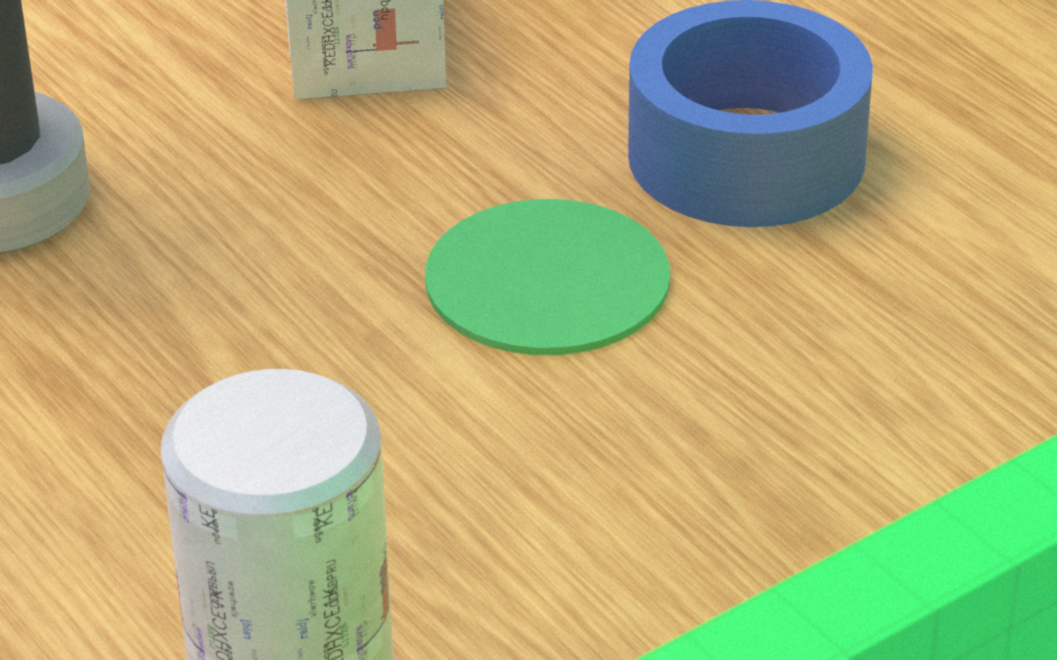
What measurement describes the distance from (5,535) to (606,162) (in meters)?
0.33

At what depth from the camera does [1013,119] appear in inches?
48.71

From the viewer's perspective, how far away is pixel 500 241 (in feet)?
3.82

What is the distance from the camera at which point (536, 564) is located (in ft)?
3.33

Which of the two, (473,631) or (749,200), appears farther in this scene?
(749,200)

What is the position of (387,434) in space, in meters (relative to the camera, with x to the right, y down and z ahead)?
(-0.054, 0.040, 1.074)

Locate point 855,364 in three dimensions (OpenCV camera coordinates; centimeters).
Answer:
(12.9, 1.4, 110.5)

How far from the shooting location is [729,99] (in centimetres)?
124.3

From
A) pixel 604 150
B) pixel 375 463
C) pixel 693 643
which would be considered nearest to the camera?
pixel 693 643

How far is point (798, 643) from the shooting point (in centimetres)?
44.8

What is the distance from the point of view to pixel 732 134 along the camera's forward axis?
3.766 ft

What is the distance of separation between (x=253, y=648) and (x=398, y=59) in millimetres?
456

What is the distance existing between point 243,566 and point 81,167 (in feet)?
1.28

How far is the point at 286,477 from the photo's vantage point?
0.82 meters

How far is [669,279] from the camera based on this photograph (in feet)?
3.75

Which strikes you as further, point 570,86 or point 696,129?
point 570,86

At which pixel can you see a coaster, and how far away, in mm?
(547, 276), 1144 mm

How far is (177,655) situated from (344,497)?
18.7 cm
